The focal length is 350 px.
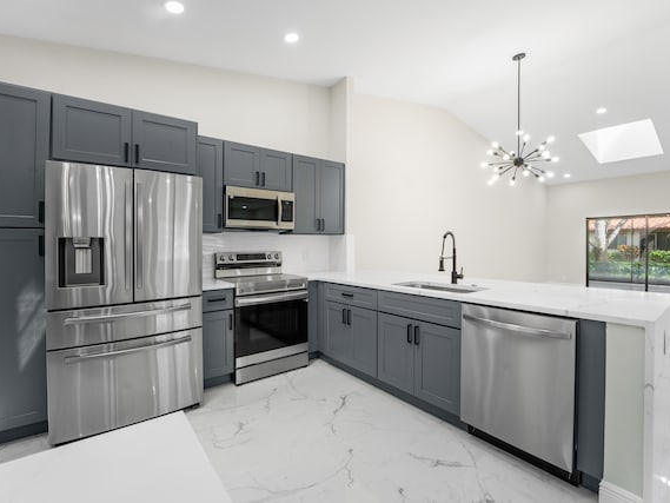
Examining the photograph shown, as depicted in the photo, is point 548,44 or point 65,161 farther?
point 548,44

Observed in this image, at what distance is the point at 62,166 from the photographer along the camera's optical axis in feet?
7.16

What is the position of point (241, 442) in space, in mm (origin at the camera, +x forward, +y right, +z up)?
(2296, -606, -1242)

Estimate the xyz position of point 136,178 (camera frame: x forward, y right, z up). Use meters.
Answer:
(2.44, -1.38, 0.51)

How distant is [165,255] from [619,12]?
4787mm

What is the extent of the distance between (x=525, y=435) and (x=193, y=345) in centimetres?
231

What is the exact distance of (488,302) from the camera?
2201mm

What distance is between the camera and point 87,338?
7.53 feet

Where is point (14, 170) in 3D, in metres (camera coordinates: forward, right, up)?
(2.23, -2.03, 0.51)

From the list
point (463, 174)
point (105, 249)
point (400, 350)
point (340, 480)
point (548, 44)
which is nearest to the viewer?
point (340, 480)

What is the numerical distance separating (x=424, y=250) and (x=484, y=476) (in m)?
3.87

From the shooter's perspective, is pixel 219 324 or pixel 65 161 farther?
pixel 219 324

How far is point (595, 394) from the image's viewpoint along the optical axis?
1.79 meters

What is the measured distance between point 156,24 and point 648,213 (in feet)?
31.3

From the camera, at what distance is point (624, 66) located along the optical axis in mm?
4607

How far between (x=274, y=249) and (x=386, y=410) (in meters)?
2.15

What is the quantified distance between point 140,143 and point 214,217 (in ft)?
3.01

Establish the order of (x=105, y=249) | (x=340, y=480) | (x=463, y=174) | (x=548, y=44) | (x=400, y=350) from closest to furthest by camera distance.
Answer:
(x=340, y=480) < (x=105, y=249) < (x=400, y=350) < (x=548, y=44) < (x=463, y=174)

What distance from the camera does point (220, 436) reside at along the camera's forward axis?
2364 millimetres

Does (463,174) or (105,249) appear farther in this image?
(463,174)

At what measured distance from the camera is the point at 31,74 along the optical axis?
9.56 feet

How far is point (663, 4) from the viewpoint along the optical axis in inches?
135

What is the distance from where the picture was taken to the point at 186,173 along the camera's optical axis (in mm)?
2842
